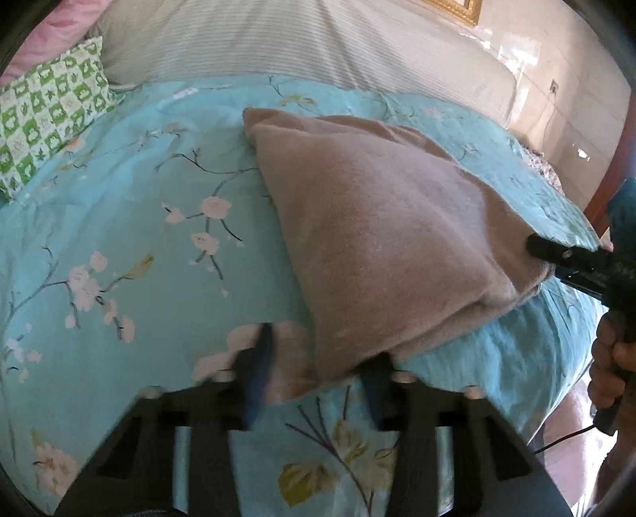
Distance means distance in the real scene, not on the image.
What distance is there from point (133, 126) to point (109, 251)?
271 millimetres

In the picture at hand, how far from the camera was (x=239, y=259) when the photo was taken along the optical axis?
0.515 ft

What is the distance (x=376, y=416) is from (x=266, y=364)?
1.96 inches

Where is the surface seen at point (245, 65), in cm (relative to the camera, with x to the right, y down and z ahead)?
(-14.9, -43.7, 37.7)

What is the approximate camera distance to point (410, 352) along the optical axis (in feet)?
0.350

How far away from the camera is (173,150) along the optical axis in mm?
232

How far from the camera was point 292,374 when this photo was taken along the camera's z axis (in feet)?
0.381

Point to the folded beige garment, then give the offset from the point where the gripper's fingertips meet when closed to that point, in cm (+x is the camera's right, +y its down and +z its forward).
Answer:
[389, 223], offset (3.9, -5.7, -1.0)

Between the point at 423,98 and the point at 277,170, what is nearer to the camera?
the point at 277,170

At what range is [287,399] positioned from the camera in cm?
10.8

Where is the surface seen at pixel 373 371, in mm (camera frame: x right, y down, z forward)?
(22, 40, 85)

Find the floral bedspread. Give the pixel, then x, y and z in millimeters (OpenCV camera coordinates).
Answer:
(139,223), at (-144, -36, 162)

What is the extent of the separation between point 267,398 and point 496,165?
0.547 metres

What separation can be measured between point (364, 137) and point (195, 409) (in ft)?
0.739

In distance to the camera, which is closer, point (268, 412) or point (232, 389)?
point (232, 389)

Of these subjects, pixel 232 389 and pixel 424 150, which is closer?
pixel 232 389

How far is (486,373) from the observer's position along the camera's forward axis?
0.428ft

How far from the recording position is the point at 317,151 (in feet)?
0.539

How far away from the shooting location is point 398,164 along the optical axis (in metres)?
0.167
